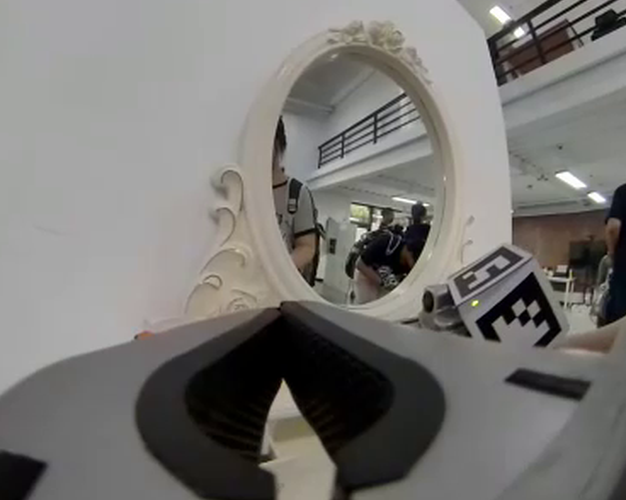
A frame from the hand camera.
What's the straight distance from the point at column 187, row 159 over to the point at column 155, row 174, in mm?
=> roughly 59 millimetres
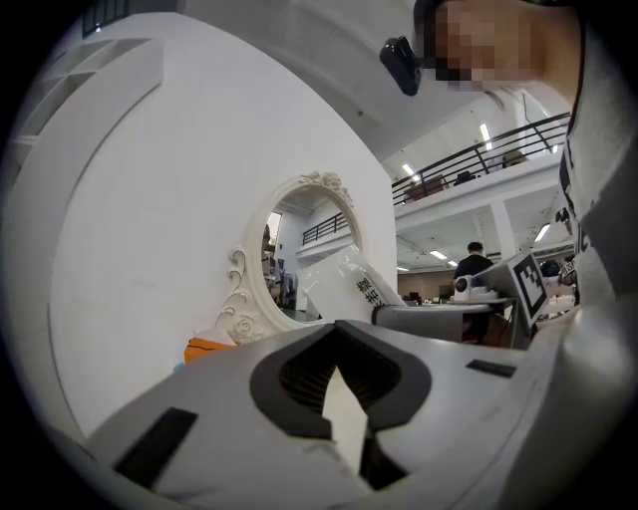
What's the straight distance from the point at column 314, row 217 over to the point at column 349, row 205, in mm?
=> roughly 194 millimetres
